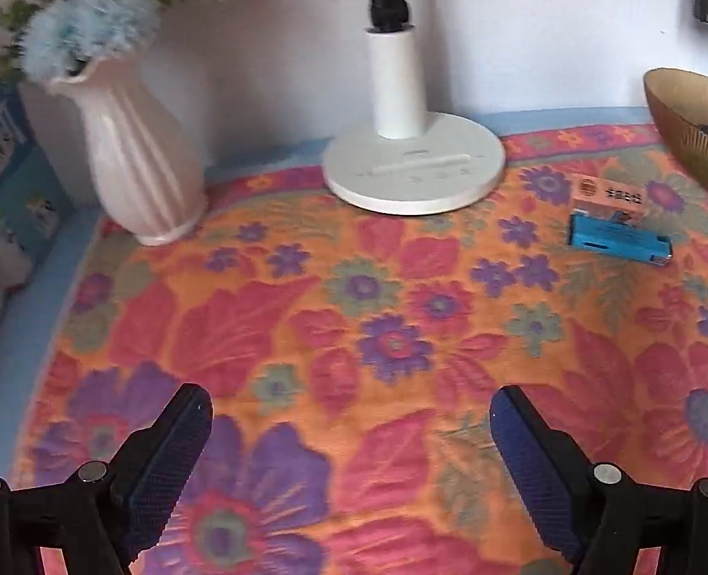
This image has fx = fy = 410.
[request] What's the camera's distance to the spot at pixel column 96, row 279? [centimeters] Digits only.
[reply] 29.5
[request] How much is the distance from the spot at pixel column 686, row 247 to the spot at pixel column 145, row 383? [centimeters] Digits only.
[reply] 38.7
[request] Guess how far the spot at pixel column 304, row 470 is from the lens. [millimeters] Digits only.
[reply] 174
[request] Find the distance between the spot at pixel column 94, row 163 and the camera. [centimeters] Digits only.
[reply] 26.0
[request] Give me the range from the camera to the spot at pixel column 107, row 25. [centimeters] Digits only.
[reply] 18.0
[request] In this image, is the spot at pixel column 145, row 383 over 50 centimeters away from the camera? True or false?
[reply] False.
